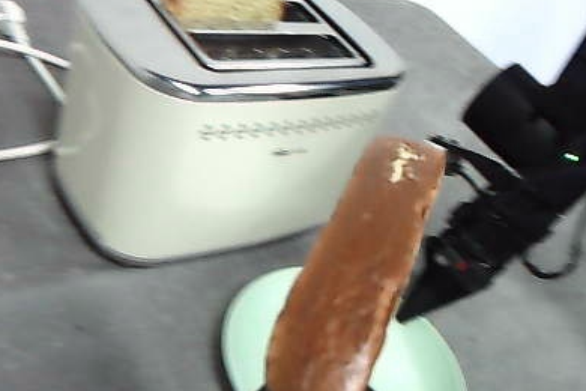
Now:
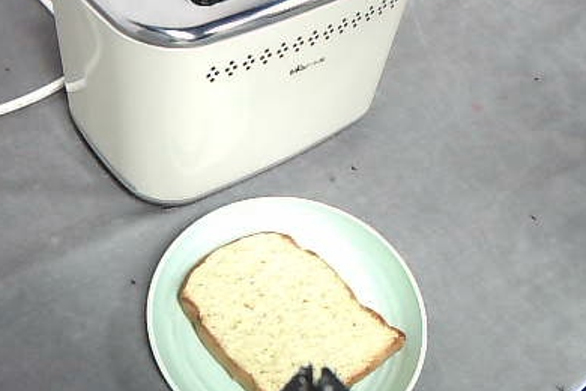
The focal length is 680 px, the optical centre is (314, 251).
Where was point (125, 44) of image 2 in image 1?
[134, 91]
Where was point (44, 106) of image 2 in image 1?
[27, 163]
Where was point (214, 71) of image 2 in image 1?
[209, 130]
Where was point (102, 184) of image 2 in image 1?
[68, 237]
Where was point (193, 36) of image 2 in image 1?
[197, 92]
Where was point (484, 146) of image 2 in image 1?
hidden
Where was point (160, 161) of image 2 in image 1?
[135, 214]
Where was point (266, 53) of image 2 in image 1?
[258, 128]
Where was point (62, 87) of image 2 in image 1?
[49, 151]
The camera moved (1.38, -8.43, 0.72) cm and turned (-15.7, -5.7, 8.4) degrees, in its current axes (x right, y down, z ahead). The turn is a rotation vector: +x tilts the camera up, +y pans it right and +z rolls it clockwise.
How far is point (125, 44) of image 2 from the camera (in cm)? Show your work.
Match in image 1: (134, 91)
Lens distortion: small
Corrected for the turn = (134, 91) rotated by (15.7, 5.7, -8.4) degrees = (153, -91)
Shift in y = -91 - 44 = -135 px
Pixels from centre = -91 - 251 = -342 px
Depth = (focal length * move down - pixels from centre * move ahead) / shift = (680 * (-8.43) - (-342) * 0.72) / (-135) = (-5732.4 - (-246.24)) / (-135) = -5486.16 / (-135) = 40.6 cm
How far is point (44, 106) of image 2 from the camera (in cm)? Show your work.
Match in image 1: (27, 163)
Lens distortion: small
Corrected for the turn = (27, 163) rotated by (15.7, 5.7, -8.4) degrees = (64, 10)
Shift in y = 10 - 106 = -96 px
Pixels from centre = 10 - 251 = -241 px
Depth = (focal length * move down - pixels from centre * move ahead) / shift = (680 * (-8.43) - (-241) * 0.72) / (-96) = (-5732.4 - (-173.52)) / (-96) = -5558.88 / (-96) = 57.9 cm
